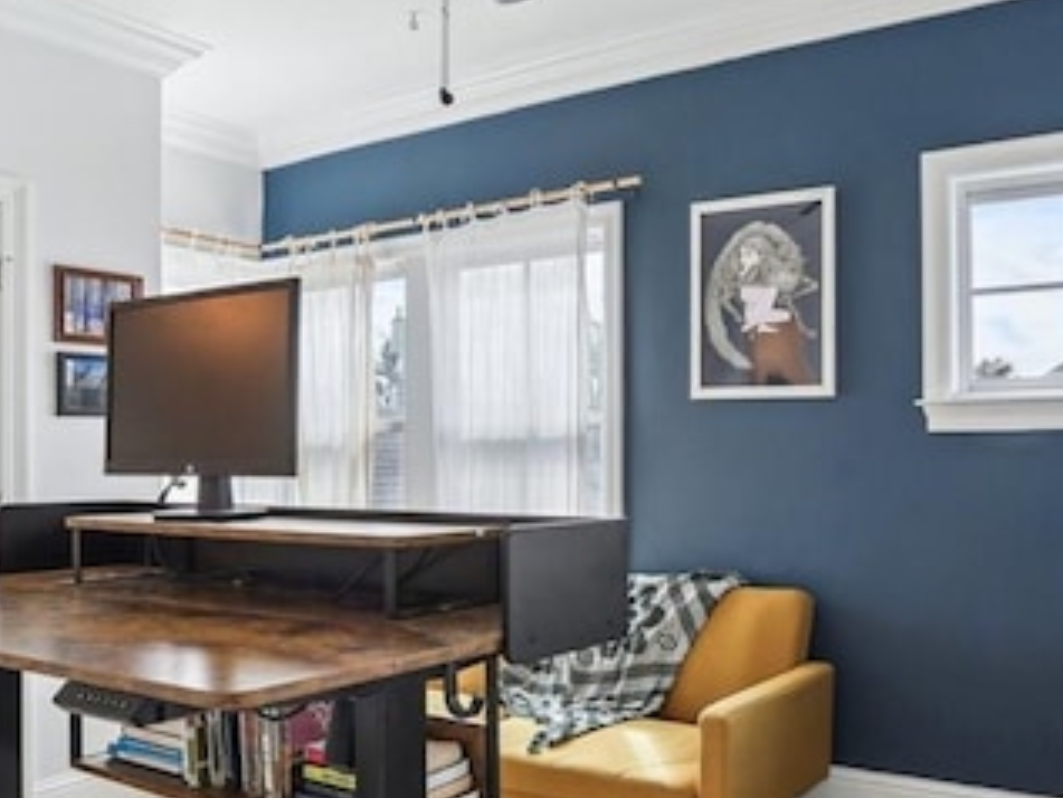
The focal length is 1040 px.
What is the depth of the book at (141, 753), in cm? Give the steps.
Endpoints: (108, 745), (184, 764)
Physical span ~ 12.3 cm
Span in the image = sqrt((184 - 108)**2 + (764 - 745)**2) = 78 px
Depth = focal length * physical span / span in the image = 1040 * 12.3 / 78 = 164.0 cm
